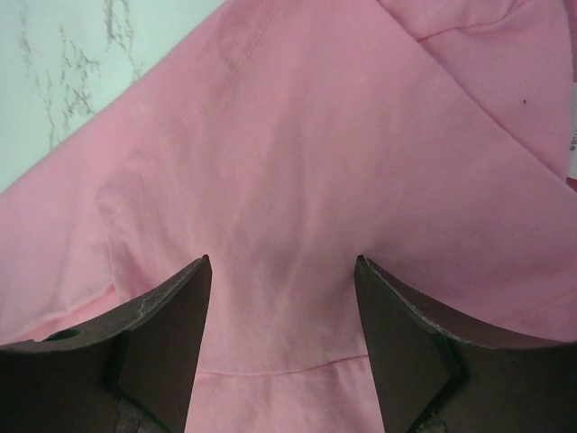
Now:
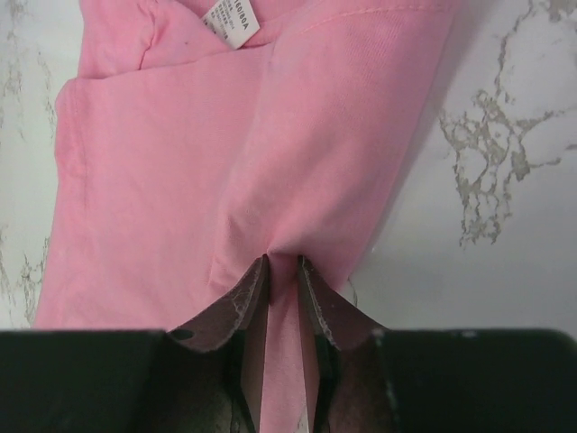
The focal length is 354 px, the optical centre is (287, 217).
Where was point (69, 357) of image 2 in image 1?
on the gripper
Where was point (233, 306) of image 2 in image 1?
on the gripper
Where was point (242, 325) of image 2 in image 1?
on the gripper
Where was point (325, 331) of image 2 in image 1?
on the gripper
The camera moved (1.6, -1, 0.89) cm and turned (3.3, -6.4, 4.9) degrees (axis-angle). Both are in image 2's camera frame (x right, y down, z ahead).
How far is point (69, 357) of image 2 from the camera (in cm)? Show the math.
Match in image 1: it moves with the camera, so can't triangulate
Depth by eye ≈ 3.2 cm
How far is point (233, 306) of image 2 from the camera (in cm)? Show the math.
Match in image 1: it moves with the camera, so can't triangulate
Depth by eye ≈ 9.3 cm
